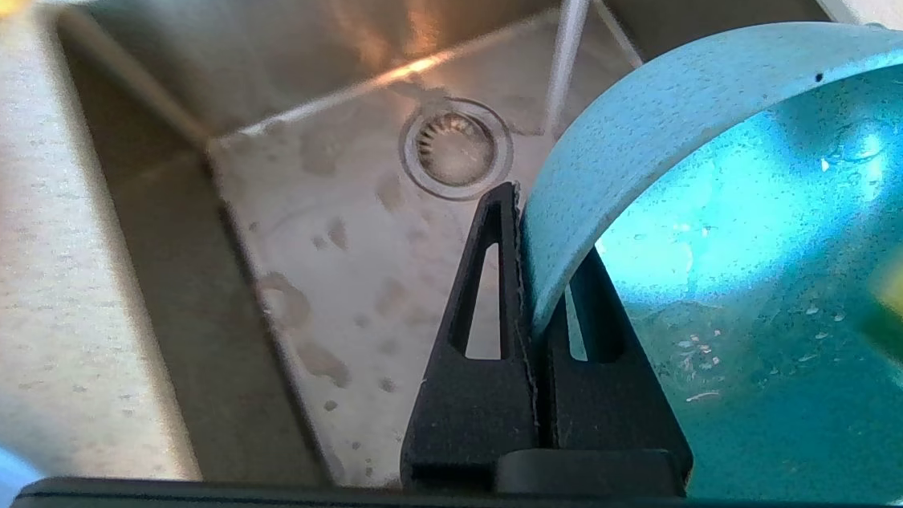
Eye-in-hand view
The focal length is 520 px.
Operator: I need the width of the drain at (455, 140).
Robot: Approximately 11.7 centimetres
